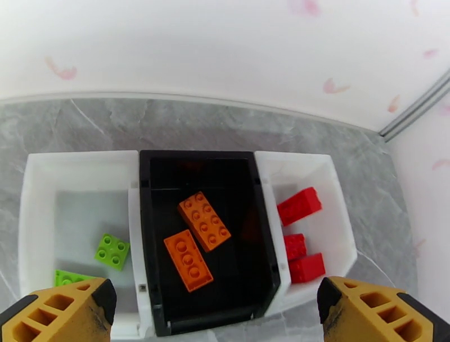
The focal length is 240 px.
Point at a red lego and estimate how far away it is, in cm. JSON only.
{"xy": [304, 203], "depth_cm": 27.1}
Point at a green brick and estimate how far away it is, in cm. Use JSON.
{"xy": [113, 250], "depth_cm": 22.0}
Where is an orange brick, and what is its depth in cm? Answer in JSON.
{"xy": [193, 270], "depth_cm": 24.6}
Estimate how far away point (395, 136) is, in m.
0.526
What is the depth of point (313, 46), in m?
0.301
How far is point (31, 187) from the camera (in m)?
0.166
